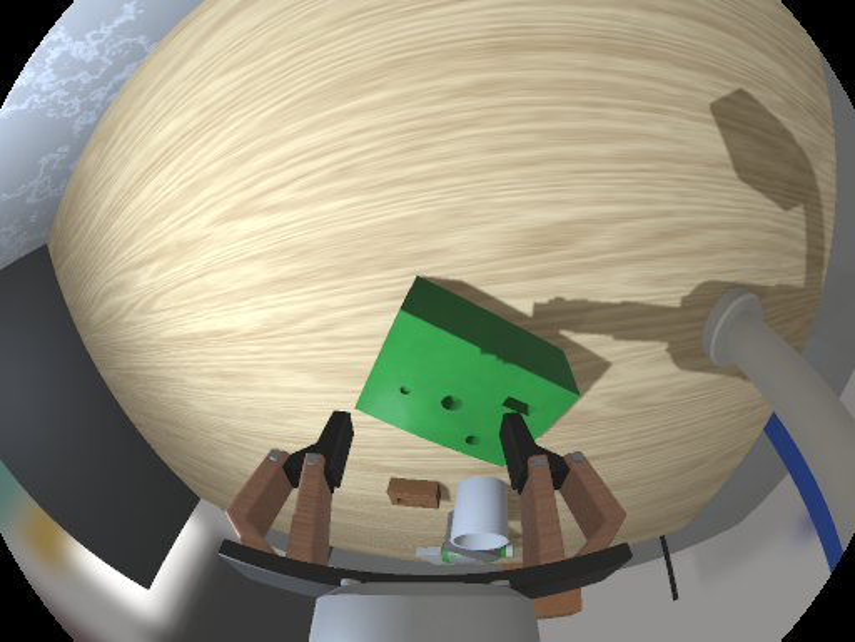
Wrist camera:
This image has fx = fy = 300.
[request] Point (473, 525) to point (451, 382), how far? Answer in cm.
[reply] 22.8
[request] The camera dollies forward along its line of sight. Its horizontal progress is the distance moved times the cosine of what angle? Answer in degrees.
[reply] 60
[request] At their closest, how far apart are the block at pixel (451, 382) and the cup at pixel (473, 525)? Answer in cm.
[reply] 11.7
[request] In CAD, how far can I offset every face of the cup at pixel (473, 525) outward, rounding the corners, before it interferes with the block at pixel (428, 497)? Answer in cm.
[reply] 2.5
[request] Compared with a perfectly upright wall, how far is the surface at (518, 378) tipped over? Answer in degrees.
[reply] 89
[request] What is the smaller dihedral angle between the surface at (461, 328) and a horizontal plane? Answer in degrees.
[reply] 89
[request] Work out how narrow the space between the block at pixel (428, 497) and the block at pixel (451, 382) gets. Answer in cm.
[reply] 15.7
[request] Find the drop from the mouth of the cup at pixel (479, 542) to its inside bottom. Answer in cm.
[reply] 8.1
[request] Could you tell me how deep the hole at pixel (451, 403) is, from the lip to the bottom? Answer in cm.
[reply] 1.1
